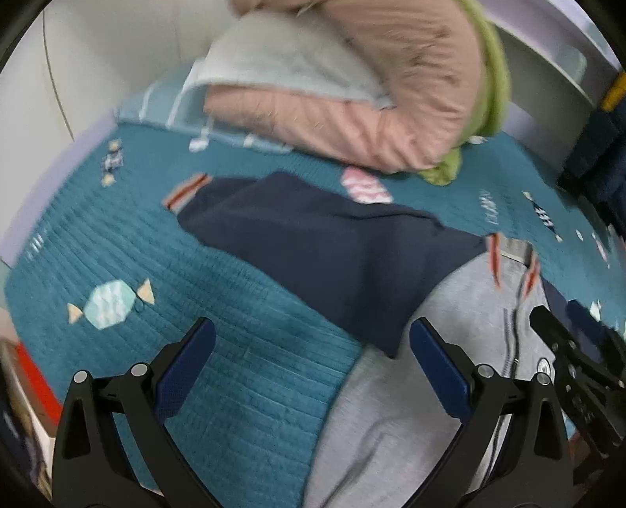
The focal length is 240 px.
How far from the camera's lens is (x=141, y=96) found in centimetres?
36.6

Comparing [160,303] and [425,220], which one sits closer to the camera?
[160,303]

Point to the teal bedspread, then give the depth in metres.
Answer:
(116,254), 0.263 metres

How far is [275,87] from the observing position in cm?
30.5

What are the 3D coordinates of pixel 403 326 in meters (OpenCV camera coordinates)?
(0.100, 0.080, 0.244)

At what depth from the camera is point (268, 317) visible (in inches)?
9.95

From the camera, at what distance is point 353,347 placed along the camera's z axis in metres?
0.244

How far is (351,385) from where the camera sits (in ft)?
0.703

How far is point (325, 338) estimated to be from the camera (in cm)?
24.7

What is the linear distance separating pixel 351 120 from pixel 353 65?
3.89 inches

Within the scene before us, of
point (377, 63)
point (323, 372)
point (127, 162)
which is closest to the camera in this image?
point (323, 372)

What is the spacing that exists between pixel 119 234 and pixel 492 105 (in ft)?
2.299

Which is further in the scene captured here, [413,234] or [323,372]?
[413,234]

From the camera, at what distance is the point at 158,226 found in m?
0.295

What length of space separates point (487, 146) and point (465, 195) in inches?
12.59

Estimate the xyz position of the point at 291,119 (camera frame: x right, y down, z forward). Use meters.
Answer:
(-0.034, -0.210, 0.333)

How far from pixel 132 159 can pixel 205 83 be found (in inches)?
8.74

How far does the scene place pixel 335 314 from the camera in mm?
254
